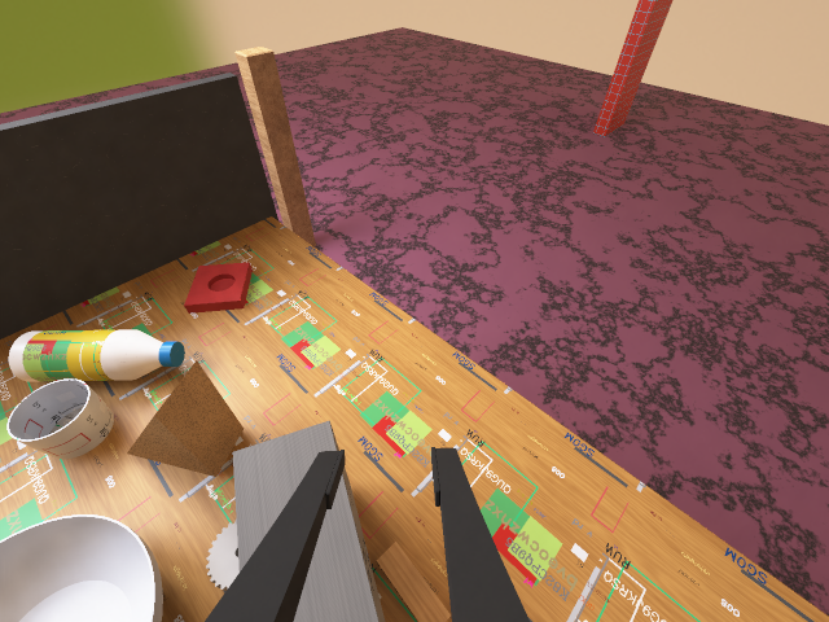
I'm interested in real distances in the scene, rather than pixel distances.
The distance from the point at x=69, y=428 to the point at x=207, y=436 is 14.1 centimetres.
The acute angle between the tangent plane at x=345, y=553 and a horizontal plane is 0 degrees.
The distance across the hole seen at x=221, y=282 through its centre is 3.8 centimetres.
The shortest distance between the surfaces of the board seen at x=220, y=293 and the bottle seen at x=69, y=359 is 6.7 centimetres.
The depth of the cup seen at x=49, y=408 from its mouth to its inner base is 4.7 centimetres.
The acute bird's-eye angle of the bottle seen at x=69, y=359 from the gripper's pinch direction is 0 degrees.
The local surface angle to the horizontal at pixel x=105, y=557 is 36 degrees.
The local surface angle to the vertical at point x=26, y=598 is 60 degrees.
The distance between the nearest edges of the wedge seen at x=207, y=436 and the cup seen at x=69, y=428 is 3.4 centimetres.
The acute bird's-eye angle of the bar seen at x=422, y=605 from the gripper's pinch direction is 50 degrees.
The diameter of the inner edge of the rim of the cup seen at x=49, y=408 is 6.6 centimetres.
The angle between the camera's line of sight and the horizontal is 47 degrees.
